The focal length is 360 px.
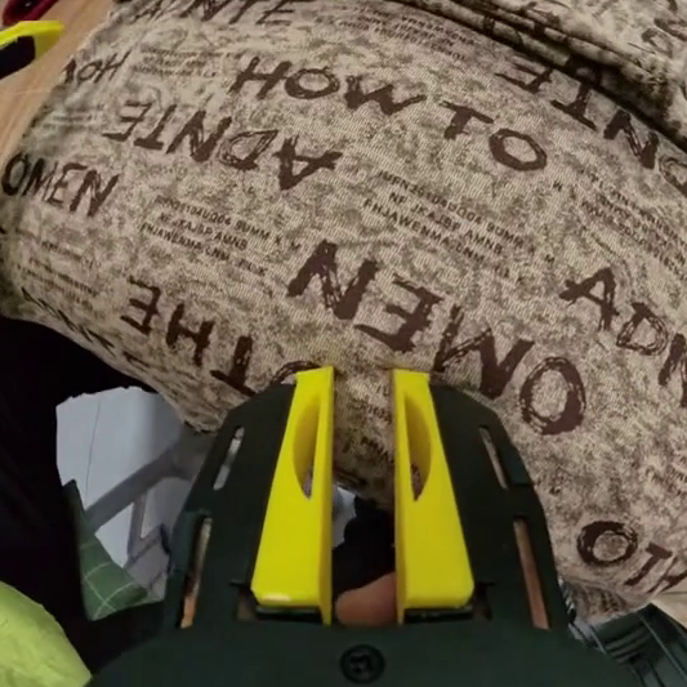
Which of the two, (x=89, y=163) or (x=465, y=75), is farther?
(x=89, y=163)

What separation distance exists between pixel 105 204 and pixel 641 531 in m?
0.405

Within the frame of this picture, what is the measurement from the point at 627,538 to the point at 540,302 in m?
0.152

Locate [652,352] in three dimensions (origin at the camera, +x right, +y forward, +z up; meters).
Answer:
(0.174, 0.158, 0.001)

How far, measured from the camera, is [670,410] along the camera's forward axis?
153mm

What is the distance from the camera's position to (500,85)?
180mm

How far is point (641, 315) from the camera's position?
0.527 feet

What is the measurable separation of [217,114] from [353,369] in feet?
0.605

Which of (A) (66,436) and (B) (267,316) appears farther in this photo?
(A) (66,436)

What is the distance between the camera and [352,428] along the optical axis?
0.599 feet

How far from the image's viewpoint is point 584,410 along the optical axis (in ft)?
0.536

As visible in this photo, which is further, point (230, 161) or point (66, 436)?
point (66, 436)

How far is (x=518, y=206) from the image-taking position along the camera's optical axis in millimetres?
176

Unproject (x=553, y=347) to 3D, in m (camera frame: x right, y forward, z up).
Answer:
(0.109, 0.169, 0.000)

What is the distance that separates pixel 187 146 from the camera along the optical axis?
20.3 centimetres

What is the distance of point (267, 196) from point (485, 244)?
0.120 m

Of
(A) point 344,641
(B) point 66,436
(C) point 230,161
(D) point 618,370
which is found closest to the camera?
(A) point 344,641

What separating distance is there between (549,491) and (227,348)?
19.6 cm

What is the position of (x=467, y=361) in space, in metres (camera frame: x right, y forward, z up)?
(0.063, 0.176, -0.008)

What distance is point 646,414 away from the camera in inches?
6.10

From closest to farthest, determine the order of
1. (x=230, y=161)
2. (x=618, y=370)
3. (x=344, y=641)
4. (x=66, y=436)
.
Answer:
(x=344, y=641) < (x=618, y=370) < (x=230, y=161) < (x=66, y=436)

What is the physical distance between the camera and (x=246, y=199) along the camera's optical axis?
194 millimetres

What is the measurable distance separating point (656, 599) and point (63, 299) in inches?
18.91
